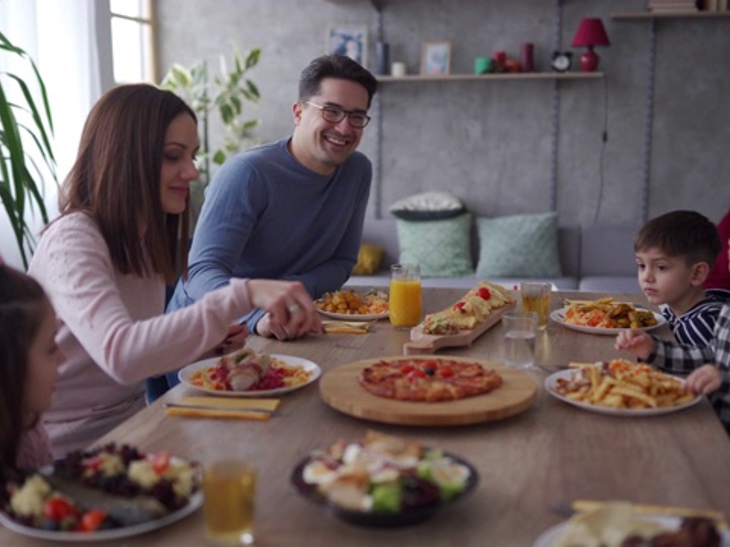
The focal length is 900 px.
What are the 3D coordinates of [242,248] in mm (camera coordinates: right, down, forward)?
(-334, -68, 2445)

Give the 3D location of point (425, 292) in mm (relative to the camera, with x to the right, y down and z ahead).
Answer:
(175, 55, 2633)

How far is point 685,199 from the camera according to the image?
5.38 meters

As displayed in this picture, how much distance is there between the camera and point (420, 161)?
5.54 m

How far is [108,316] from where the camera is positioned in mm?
1487

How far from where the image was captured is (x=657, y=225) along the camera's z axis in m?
2.38

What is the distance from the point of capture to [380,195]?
5614 mm

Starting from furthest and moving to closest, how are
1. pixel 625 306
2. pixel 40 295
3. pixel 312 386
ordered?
pixel 625 306 > pixel 312 386 > pixel 40 295

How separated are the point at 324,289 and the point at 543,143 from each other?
3110mm

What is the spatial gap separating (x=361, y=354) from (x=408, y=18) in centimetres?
391

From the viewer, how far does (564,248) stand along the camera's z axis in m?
5.32

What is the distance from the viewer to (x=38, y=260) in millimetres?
1684

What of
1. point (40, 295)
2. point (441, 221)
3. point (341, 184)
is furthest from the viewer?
point (441, 221)

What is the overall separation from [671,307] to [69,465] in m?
1.73

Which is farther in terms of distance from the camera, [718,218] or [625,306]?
[718,218]

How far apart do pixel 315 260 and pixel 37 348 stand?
148 centimetres

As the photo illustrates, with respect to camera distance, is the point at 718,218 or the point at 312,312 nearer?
the point at 312,312

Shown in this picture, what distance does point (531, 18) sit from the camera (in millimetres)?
5270

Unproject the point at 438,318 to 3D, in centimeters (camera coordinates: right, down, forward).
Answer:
(16, 10, 198)

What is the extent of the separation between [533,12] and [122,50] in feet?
7.95

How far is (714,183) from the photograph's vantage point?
17.6 ft

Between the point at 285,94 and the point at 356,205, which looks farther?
the point at 285,94

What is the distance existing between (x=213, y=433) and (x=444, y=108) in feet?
14.2
